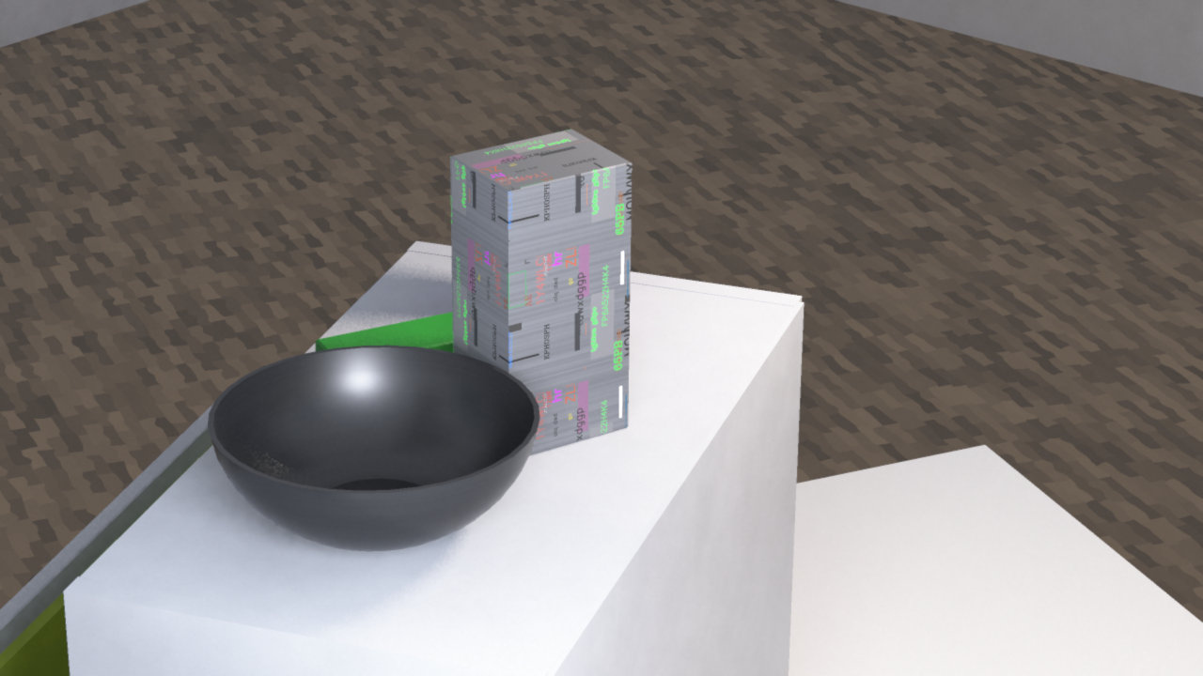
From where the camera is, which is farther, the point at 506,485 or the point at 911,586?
the point at 911,586

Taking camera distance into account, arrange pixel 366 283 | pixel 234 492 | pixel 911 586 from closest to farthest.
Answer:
pixel 234 492 < pixel 911 586 < pixel 366 283

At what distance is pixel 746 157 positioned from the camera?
5069mm

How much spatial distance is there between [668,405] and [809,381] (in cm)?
255.0

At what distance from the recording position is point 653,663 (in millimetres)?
1645

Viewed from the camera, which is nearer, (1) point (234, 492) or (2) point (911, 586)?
(1) point (234, 492)

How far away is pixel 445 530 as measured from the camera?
1547 millimetres

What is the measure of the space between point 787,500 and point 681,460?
0.247 meters

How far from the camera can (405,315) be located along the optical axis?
6.063ft

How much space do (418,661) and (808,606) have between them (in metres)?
0.948

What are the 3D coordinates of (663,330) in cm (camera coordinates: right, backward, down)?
(3.9, -183.1, -0.4)

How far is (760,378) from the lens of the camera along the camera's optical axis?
179.0cm

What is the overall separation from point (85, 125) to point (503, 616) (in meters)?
3.796

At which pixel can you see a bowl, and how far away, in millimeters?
(374, 443), 1659 millimeters

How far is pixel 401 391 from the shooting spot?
166.6 cm

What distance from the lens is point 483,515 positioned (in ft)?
5.290

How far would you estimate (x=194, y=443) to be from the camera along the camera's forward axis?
1963mm

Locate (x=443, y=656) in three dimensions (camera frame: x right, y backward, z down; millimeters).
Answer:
(-79, -1478, 159)
